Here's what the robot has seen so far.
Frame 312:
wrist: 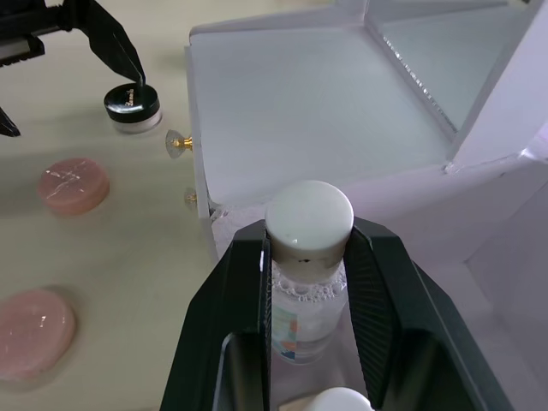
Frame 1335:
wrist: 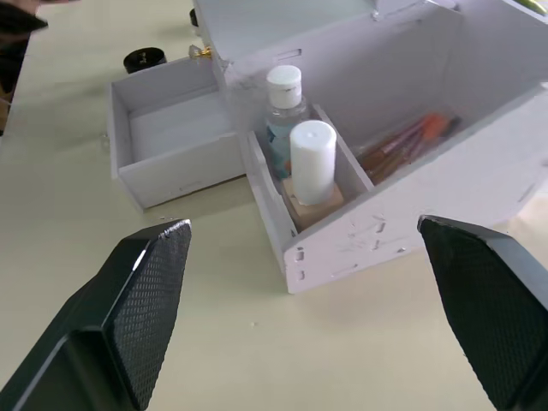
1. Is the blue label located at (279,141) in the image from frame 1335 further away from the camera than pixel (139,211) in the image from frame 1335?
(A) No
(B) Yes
(A) No
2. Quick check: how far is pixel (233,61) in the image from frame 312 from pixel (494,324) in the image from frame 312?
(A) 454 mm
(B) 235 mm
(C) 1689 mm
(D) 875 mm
(B) 235 mm
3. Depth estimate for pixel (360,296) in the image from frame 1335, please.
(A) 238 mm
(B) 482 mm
(A) 238 mm
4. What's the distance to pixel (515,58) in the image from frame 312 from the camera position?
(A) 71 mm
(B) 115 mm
(B) 115 mm
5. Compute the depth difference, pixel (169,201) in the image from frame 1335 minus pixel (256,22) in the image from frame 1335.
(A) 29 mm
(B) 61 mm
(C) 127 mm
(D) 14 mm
(B) 61 mm
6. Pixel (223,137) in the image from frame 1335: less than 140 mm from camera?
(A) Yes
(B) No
(B) No
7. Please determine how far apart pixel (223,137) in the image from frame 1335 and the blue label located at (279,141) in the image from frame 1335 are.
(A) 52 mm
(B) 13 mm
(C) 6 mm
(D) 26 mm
(A) 52 mm
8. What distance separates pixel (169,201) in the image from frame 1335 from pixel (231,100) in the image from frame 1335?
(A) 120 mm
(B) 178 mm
(A) 120 mm
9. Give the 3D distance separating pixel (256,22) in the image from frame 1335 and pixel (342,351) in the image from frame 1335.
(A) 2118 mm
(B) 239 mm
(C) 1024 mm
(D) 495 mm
(B) 239 mm
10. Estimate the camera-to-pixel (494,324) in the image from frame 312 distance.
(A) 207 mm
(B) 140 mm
(A) 207 mm
